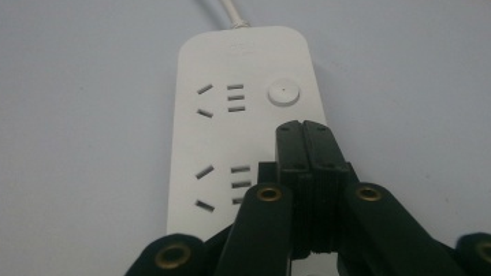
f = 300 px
From the image, the width of the round button at (285, 89) is estimated at 1.4 centimetres.
A straight line from the power strip at (248, 90) to the round button at (285, 89) would be 1.7 centimetres long.
